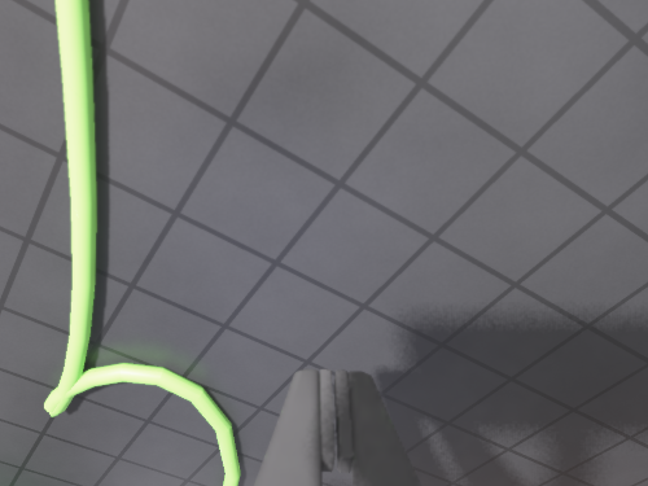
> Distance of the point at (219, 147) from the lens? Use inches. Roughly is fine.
Around 5 inches.
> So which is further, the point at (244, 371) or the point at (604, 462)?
The point at (604, 462).
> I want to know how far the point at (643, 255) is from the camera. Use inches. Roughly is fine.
Around 6 inches.
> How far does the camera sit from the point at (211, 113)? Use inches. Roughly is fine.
Around 5 inches.
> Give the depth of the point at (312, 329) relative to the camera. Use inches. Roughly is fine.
Around 7 inches.
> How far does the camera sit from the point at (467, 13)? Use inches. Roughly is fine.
Around 4 inches.
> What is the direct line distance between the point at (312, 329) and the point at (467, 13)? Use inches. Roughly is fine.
Around 4 inches.
